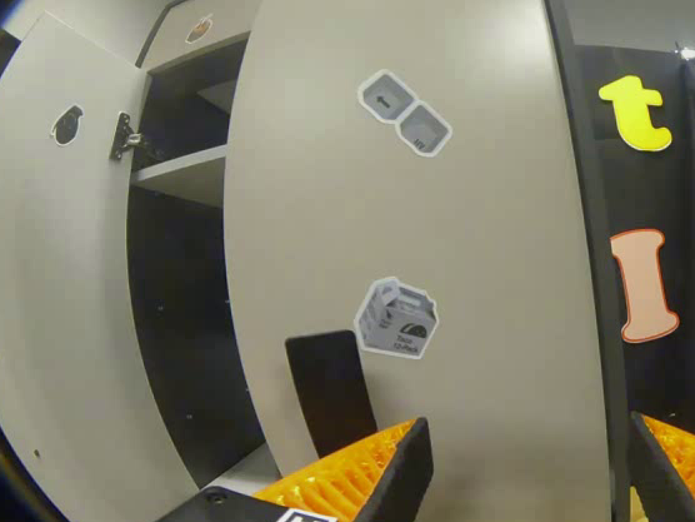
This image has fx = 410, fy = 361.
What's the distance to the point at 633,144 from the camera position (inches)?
The camera is 31.9in from the point at 633,144.

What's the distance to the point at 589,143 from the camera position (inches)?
The camera is 10.3in from the point at 589,143.

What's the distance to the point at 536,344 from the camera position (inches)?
The camera is 10.4in from the point at 536,344.

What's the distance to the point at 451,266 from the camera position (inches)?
The camera is 10.9in from the point at 451,266.

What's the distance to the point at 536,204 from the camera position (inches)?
The camera is 10.6in from the point at 536,204.

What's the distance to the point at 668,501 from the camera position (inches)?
The camera is 2.5in from the point at 668,501.

